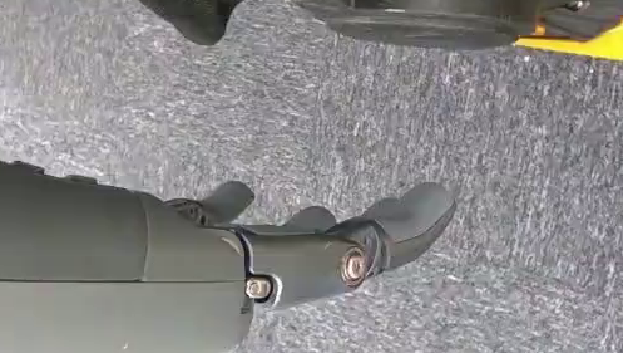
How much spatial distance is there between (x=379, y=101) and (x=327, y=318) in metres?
0.387

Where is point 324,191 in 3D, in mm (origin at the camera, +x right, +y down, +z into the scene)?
(21, 24, 928)

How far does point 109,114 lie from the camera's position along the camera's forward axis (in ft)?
3.857

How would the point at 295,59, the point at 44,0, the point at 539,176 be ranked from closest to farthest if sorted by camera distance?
the point at 539,176, the point at 295,59, the point at 44,0

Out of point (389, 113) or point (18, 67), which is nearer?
point (389, 113)

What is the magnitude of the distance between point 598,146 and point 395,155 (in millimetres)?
283

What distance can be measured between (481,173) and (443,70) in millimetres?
160

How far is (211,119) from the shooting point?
1.032 metres

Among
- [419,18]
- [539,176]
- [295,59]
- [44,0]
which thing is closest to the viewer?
[419,18]

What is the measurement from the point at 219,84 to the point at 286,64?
0.499 ft

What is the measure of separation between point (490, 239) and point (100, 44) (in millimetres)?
888

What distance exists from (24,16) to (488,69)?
1109 mm

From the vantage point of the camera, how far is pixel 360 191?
893 mm

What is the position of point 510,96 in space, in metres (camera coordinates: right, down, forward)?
(0.275, -0.111, 0.746)

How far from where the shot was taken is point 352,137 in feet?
2.901

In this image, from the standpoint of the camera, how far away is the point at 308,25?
0.893 m

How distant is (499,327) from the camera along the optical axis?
80.9 centimetres

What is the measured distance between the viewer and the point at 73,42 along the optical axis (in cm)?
120.1

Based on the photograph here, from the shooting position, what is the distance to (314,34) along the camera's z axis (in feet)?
2.919

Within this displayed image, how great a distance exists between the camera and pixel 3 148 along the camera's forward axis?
55.40 inches

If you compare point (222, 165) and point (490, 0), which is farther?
point (222, 165)

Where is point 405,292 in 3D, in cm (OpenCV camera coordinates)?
(14.9, 18.2, 87.6)

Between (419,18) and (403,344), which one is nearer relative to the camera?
(419,18)
